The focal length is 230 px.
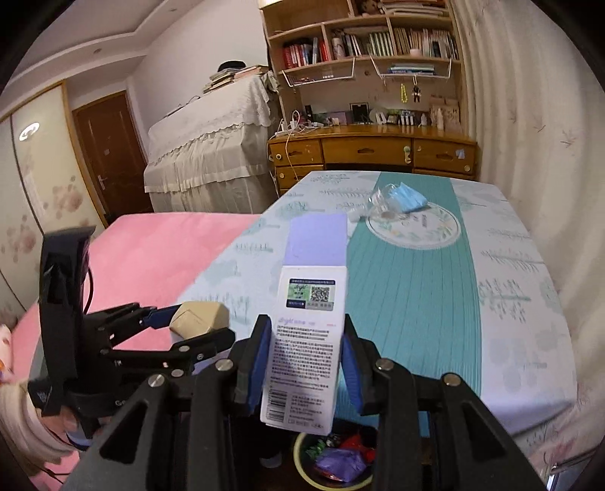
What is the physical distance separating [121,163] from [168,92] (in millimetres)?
1233

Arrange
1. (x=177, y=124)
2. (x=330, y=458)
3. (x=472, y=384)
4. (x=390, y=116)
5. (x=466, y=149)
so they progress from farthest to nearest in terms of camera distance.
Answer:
(x=177, y=124) → (x=390, y=116) → (x=466, y=149) → (x=330, y=458) → (x=472, y=384)

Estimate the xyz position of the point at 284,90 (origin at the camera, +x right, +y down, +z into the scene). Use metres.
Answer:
(-0.130, -1.132, 1.238)

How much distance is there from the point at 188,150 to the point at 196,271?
1.351 metres

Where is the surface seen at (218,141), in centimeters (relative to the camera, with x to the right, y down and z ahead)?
(-58.1, -80.6, 135.3)

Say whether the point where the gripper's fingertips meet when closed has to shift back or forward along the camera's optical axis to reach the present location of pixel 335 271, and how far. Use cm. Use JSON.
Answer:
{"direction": "back", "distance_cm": 2.2}

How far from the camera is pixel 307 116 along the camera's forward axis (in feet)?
4.768

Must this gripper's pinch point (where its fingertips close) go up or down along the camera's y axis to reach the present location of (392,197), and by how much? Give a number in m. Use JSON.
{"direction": "up", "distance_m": 0.181}

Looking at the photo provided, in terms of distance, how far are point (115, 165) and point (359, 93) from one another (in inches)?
121.06

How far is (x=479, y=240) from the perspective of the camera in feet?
1.153

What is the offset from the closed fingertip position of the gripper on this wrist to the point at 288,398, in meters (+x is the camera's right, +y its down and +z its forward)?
(-0.008, 0.027, -0.036)

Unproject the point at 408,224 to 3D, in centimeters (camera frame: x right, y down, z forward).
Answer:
(21.1, -7.0, 42.8)

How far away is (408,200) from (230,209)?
140.2cm

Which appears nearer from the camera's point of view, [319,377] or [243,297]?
[319,377]

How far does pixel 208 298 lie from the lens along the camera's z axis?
360mm

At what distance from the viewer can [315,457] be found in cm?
49.1

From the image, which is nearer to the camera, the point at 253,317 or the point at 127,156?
the point at 253,317

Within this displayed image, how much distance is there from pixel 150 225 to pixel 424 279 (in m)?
1.313

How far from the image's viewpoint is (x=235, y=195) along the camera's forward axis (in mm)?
1518

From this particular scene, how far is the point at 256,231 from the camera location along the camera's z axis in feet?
1.672

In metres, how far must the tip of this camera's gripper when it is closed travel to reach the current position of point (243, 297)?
0.243

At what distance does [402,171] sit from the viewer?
106.5 centimetres

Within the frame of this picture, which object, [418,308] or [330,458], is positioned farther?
[330,458]

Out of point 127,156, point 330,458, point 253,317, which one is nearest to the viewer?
point 253,317

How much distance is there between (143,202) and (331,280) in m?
3.553

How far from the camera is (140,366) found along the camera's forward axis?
110 millimetres

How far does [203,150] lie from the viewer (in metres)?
1.420
